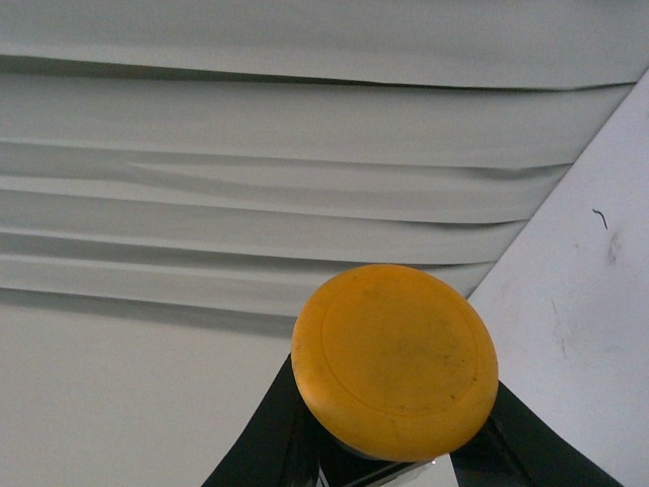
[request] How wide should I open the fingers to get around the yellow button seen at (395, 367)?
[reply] 1.4 in
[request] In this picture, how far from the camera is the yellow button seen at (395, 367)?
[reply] Around 2.6 in.
